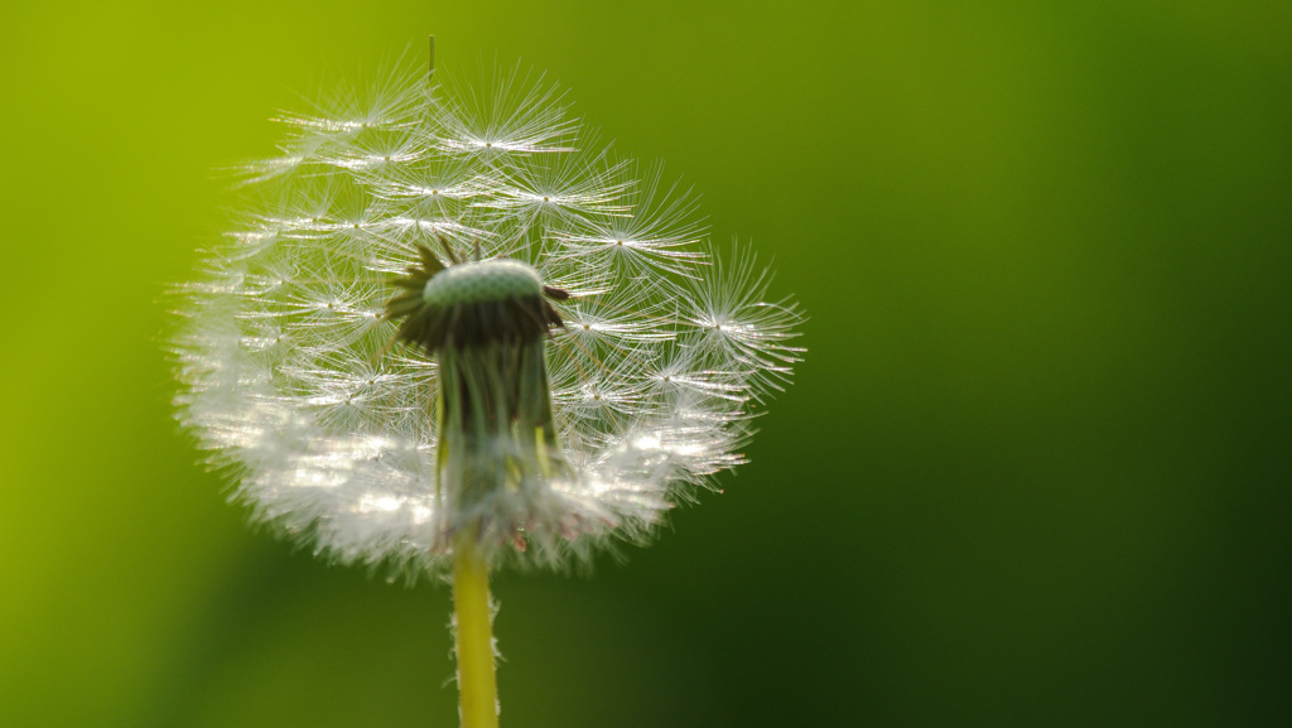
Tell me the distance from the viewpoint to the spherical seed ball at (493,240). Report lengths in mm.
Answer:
136 millimeters.
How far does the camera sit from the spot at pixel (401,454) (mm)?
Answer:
128 millimeters.
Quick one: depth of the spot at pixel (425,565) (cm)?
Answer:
11.6 centimeters.
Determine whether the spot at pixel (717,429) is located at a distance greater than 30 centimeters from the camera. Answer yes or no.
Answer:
No.
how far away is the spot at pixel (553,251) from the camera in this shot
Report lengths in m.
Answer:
0.138 meters.
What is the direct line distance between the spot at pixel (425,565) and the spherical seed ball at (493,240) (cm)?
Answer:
2.9 centimeters.
